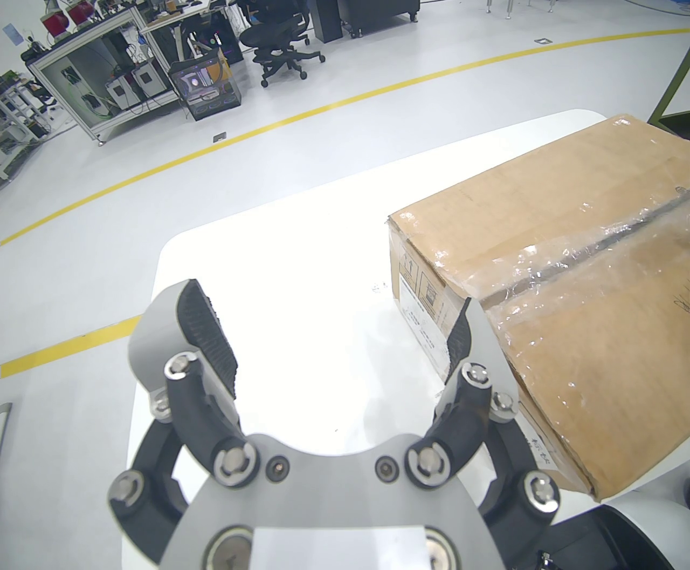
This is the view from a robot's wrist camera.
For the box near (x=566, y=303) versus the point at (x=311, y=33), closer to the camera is the box near (x=566, y=303).
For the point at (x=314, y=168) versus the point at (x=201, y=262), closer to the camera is the point at (x=201, y=262).
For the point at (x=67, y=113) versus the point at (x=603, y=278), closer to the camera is the point at (x=603, y=278).
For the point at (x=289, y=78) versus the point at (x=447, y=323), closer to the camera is the point at (x=447, y=323).
